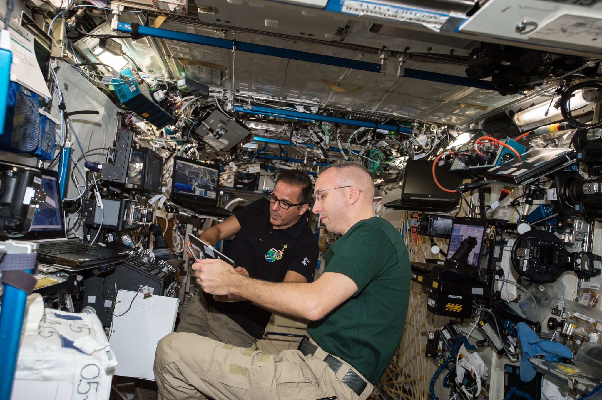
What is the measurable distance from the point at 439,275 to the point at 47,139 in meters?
3.32

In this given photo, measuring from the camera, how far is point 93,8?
2539mm

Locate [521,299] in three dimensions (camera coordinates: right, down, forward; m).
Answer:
(2.23, 1.01, 3.25)

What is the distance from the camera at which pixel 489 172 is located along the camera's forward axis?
3.01 metres

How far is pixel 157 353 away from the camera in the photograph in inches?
68.1

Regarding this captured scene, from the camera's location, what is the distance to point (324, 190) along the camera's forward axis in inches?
80.5

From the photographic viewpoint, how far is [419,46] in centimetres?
246

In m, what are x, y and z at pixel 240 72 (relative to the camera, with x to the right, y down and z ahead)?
(-0.61, -1.29, 3.25)

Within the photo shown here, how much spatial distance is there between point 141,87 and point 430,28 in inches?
114

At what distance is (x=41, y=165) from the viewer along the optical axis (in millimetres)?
2406

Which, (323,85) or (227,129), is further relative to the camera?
(227,129)

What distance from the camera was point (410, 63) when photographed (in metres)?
2.83

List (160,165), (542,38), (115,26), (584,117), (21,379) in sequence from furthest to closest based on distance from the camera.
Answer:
(160,165) > (584,117) > (115,26) > (542,38) > (21,379)

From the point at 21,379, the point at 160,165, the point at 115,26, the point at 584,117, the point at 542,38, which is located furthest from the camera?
the point at 160,165

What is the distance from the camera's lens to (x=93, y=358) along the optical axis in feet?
3.58

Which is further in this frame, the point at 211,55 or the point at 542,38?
the point at 211,55

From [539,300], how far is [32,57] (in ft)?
14.8

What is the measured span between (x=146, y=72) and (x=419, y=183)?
3.50m

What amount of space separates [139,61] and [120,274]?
6.97 ft

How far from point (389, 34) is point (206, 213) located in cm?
281

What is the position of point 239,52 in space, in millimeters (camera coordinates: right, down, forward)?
(-546, -1311, 2859)

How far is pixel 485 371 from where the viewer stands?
3350mm
